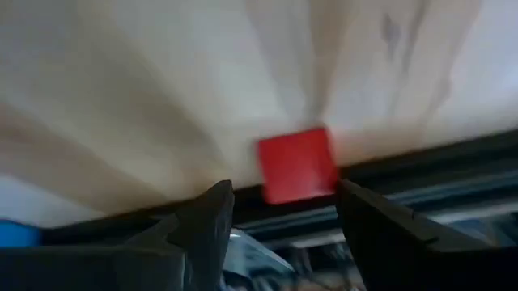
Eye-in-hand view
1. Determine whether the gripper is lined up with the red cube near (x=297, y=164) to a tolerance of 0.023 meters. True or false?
true
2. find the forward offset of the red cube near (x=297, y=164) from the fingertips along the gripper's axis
0.007 meters along the approach axis.
